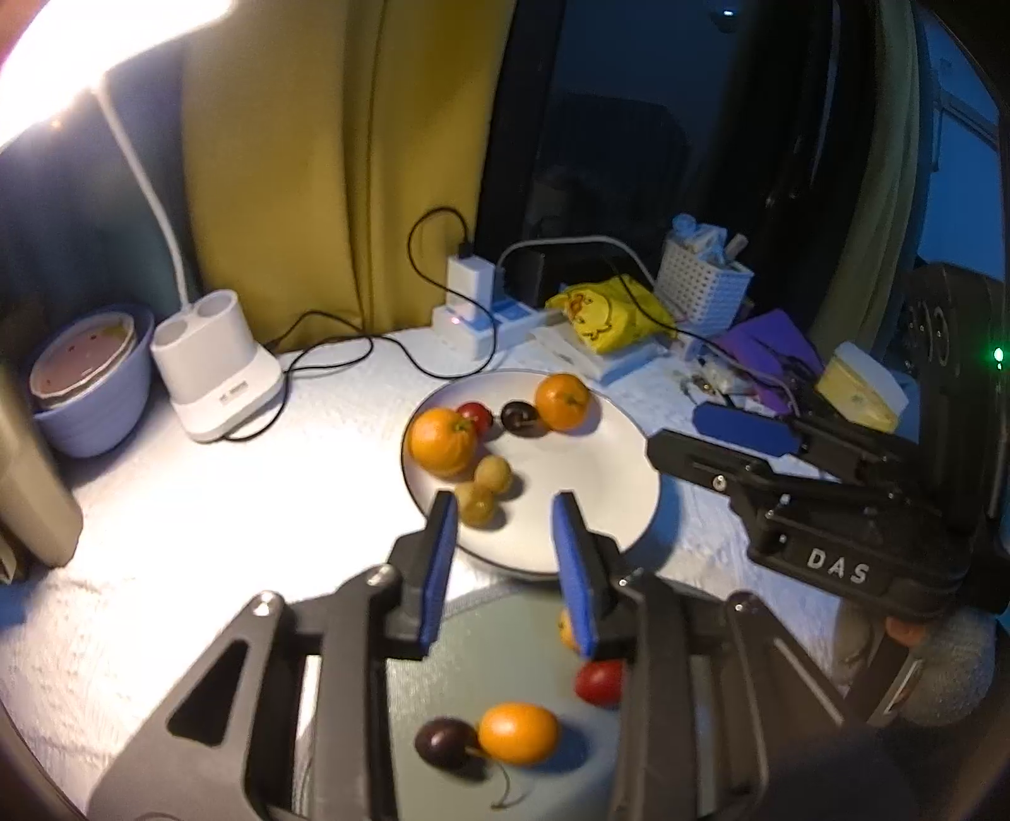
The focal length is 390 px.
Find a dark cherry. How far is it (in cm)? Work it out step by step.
Position in the image: (521, 417)
Endpoints: (500, 418), (539, 418)
Size in the image = 539 - 500 = 39 px
Physical size ≈ 2.9 cm
Depth = focal length × physical size / size in the image = 390 × 2.9 / 39 = 29.0 cm
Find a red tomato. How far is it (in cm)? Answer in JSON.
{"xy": [598, 683], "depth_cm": 14.8}
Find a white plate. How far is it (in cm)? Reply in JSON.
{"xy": [601, 463], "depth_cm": 28.8}
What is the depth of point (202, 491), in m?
0.211
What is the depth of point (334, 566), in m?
0.200
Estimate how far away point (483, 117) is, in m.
0.251
